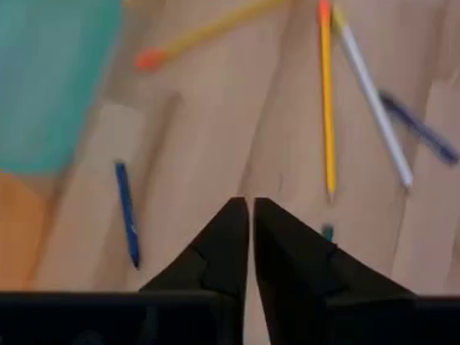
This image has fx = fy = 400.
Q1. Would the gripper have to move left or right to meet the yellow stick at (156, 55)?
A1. Left

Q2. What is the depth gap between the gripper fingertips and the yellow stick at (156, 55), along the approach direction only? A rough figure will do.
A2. 0.26 m

